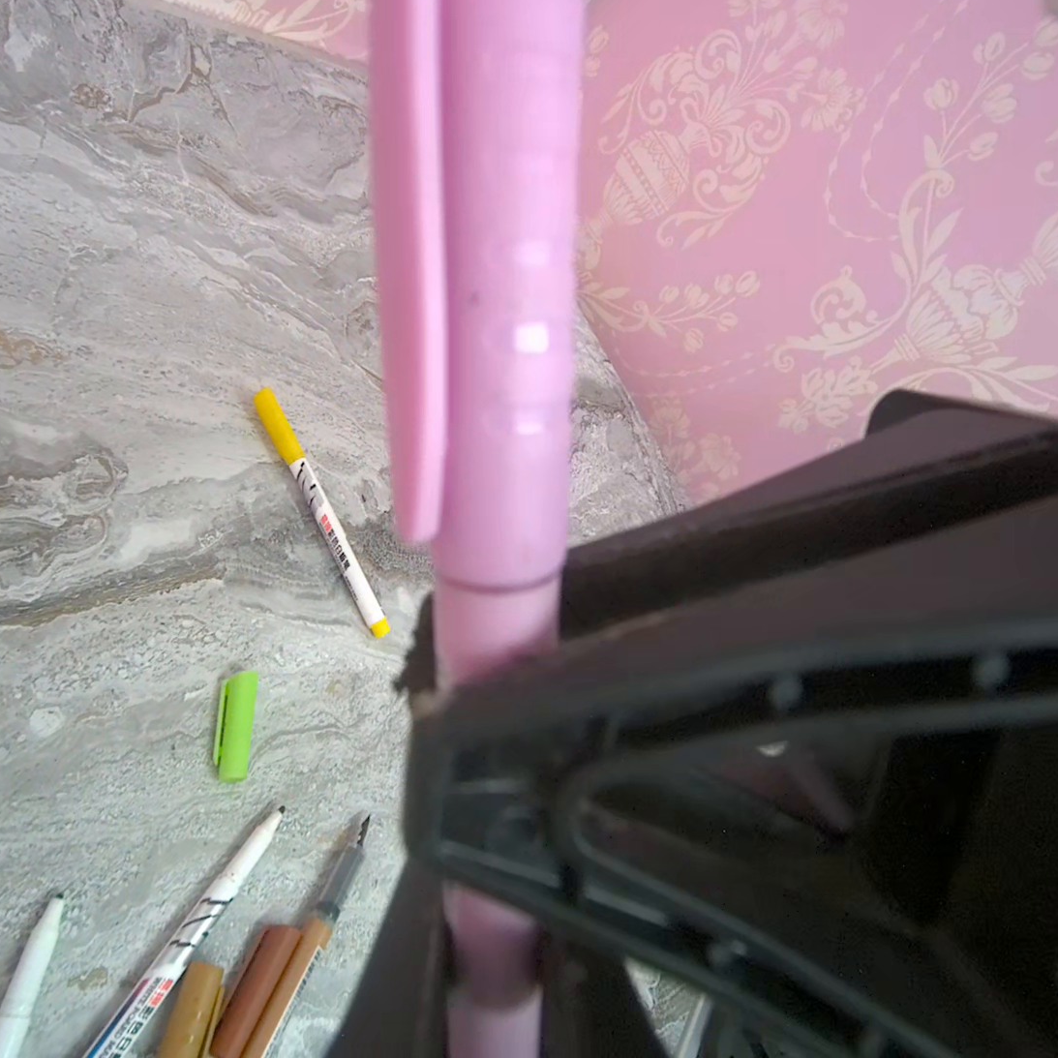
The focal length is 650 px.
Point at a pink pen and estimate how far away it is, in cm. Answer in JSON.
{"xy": [475, 15], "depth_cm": 4.5}
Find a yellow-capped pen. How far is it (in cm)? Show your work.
Pixel: (275, 422)
Opposite edges: (259, 391), (385, 636)
Size in pixels = √((385 − 259)² + (636 − 391)²) = 276 px
Real size ≈ 14.3 cm
Distance from the camera = focal length × real size / size in pixels = 650 × 14.3 / 276 = 33.7 cm
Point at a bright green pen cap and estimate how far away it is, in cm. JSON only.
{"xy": [243, 688], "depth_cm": 28.5}
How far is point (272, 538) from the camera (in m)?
0.34
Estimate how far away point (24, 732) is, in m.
0.24
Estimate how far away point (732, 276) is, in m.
0.67
